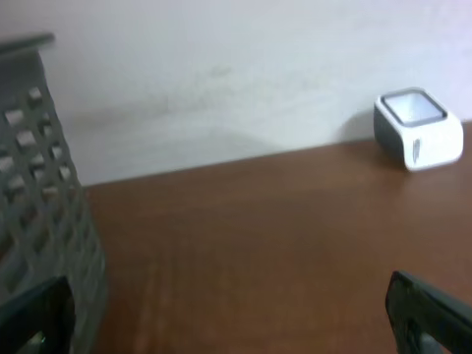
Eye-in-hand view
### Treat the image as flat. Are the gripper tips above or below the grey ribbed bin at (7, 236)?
Below.

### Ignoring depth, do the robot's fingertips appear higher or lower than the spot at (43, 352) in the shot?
Higher.

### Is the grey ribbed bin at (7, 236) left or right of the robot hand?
Left.

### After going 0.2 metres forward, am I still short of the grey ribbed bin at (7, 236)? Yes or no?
No.

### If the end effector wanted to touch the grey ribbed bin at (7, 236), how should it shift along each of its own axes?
0.148 metres left, then 0.055 metres down, then 0.100 metres forward.

